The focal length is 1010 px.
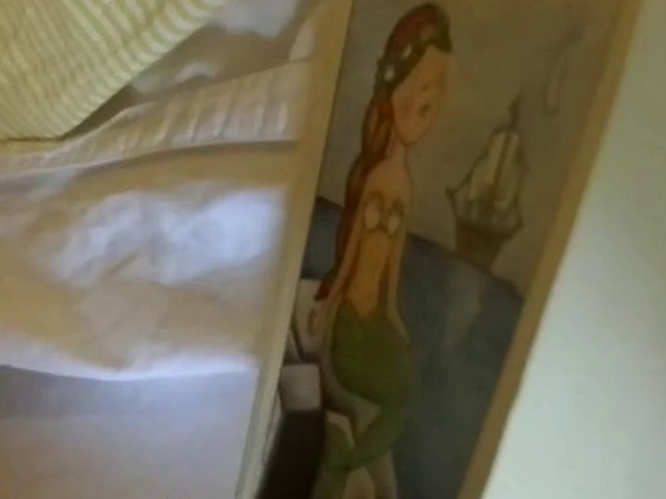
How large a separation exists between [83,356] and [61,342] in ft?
0.058

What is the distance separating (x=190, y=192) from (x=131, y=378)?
6.5 centimetres

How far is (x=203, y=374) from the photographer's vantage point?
30.1cm

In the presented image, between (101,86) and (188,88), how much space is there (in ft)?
0.112

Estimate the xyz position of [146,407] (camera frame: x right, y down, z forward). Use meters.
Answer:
(-0.061, 0.053, 0.339)

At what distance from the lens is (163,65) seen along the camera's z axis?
345 millimetres

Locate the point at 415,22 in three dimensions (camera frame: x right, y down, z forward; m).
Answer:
(0.017, -0.044, 0.201)

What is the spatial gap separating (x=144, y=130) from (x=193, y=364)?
8.6cm

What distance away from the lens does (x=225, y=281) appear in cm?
29.3

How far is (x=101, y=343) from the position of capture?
33.9cm

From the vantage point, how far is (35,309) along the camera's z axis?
37.7 centimetres

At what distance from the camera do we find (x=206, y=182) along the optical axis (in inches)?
11.75

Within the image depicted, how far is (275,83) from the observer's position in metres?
0.283

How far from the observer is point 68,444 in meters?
0.388

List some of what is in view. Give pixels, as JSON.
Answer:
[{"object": "book", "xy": [549, 257]}]
